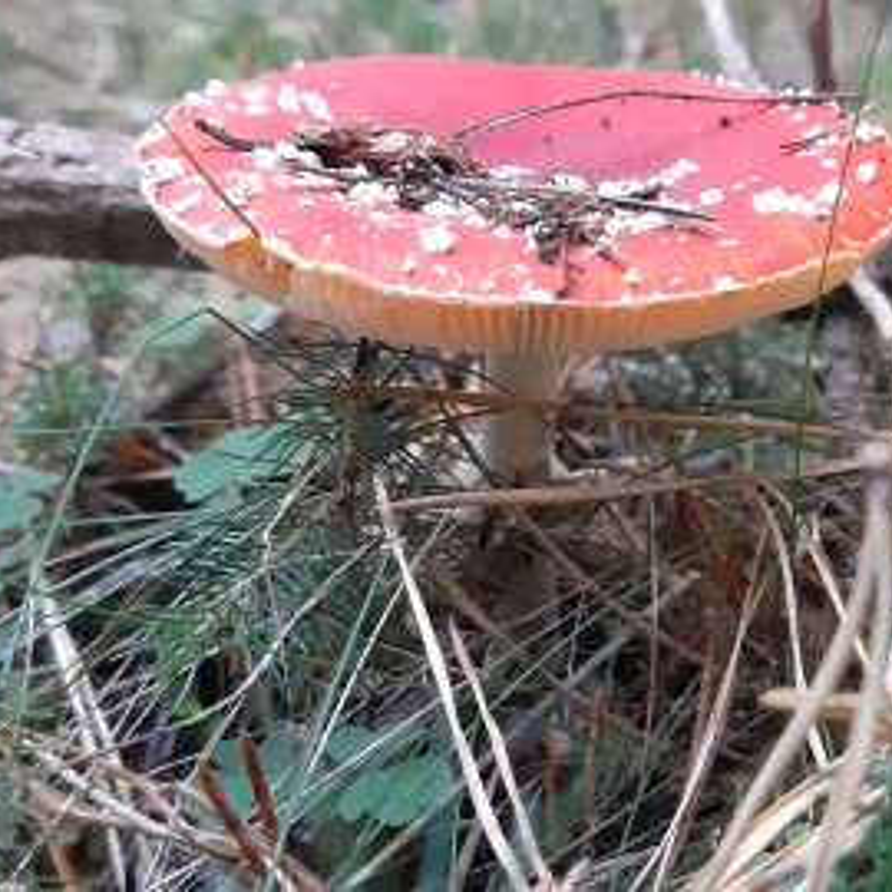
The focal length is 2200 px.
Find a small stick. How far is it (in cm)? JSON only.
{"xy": [649, 97], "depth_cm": 48.2}
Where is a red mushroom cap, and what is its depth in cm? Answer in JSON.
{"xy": [497, 269], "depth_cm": 38.7}
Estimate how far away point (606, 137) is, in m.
0.47
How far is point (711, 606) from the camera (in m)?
0.44
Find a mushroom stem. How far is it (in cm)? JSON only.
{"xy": [520, 424], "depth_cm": 45.5}
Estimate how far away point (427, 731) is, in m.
0.41
